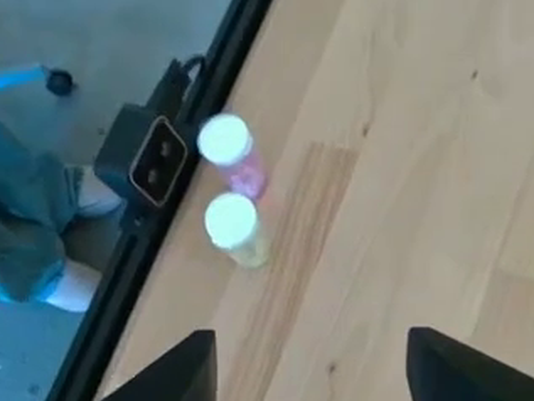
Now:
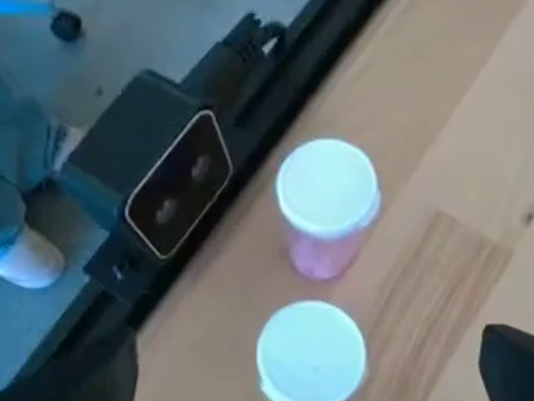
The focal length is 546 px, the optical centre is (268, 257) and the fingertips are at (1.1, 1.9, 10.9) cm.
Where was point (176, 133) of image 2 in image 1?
[148, 134]
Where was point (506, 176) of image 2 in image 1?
[348, 110]
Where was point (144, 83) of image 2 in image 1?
[126, 111]
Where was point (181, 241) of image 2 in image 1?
[167, 194]
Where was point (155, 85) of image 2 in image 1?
[132, 111]
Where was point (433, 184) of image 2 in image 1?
[307, 125]
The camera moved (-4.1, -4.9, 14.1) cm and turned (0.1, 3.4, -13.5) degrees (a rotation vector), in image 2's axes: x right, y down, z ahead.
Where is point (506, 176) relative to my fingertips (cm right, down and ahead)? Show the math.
In image 1: (348, 110)
Lens distortion: small
Corrected for the turn = (348, 110) rotated by (-0.1, -3.4, 13.5) degrees = (347, 131)
Parallax in x = 347 − 506 = -159 px
Pixels from centre = 347 − 268 = 79 px
Depth = (focal length × move right − pixels from centre × move ahead) ÷ parallax = (546 × (-4.1) − 79 × 14.1) ÷ (-159) = (-2238.6 − 1113.9) ÷ (-159) = -3352.5 ÷ (-159) = 21.1 cm
Right of the camera = (x − centre x) × depth ÷ focal length = (506 − 268) × 21.1 ÷ 546 = 9.2 cm
Down from the camera = (y − centre y) × depth ÷ focal length = (176 − 257) × 21.1 ÷ 546 = -3.1 cm
Offset = (right, down, depth) − fingertips = (9.2, -3.1, 21.1) − (1.1, 1.9, 10.9) = (8.1, -5.0, 10.2) cm
Between the fingers? no
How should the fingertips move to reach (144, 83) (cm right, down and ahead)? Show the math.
In image 1: (126, 111)
Lens distortion: small, but the parallax is too slight for a reliable depth
Depth by eye ≈ 16.7 cm
Right of the camera = (x − centre x) × depth ÷ focal length = (144 − 268) × 16.7 ÷ 546 = -3.8 cm
Down from the camera = (y − centre y) × depth ÷ focal length = (83 − 257) × 16.7 ÷ 546 = -5.3 cm
Offset = (right, down, depth) − fingertips = (-3.8, -5.3, 16.7) − (1.1, 1.9, 10.9) = (-4.9, -7.2, 5.8) cm
Between the fingers? no
